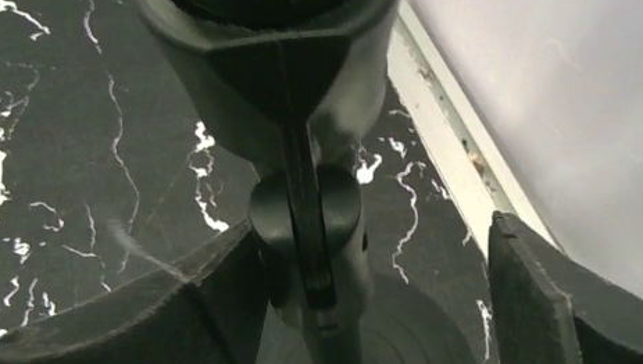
> how far apart the surface at column 481, row 235 and the surface at column 449, row 307
[mm] Return JSON.
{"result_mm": 42}
> What distance is the surface at column 71, row 291 from the camera at? [mm] Return JSON.
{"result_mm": 293}
> Could you tell me how far apart the surface at column 253, row 106 and the surface at column 71, row 291 really are? [mm] Return JSON.
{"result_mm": 226}
> Not the pixel distance, the real one: how far is the surface at column 390, row 152 from the surface at column 340, row 211? [mm] Return JSON.
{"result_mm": 219}
> What's the range from the camera to the surface at column 449, row 307? [mm] Return JSON.
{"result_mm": 276}
> I'm trying to figure out if the surface at column 497, row 68 or the surface at column 481, row 235 is closer to the camera. Which? Return JSON.
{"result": "surface at column 481, row 235"}
